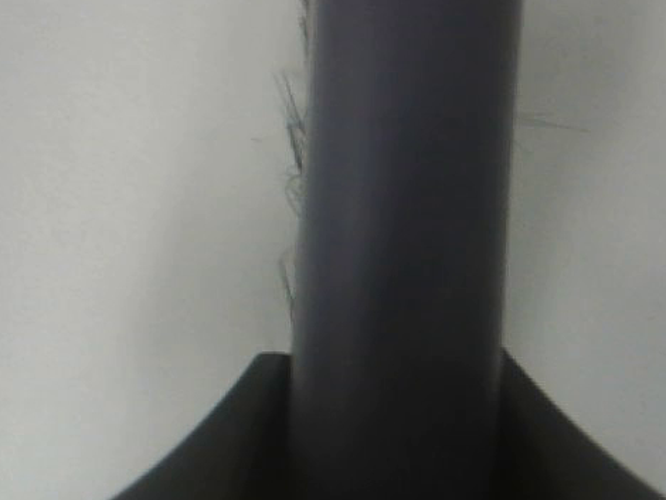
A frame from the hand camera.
Input: Determine whether the brush handle at 404,230 or the spot at pixel 529,213 is closer to the camera.
Output: The brush handle at 404,230.
Input: Determine whether the spot at pixel 539,70 or the spot at pixel 360,216 is closer to the camera.
Output: The spot at pixel 360,216.
Input: Determine whether the spot at pixel 489,65 or the spot at pixel 285,189 is closer to the camera.
Output: The spot at pixel 489,65.
Input: What's the depth to the spot at pixel 404,94?
Output: 9cm.
Input: Give the depth of the spot at pixel 462,388 relative to the camera.
Output: 9cm.
Input: Can you estimate how far the spot at pixel 539,70 is from the brush handle at 404,230?
Output: 11cm.
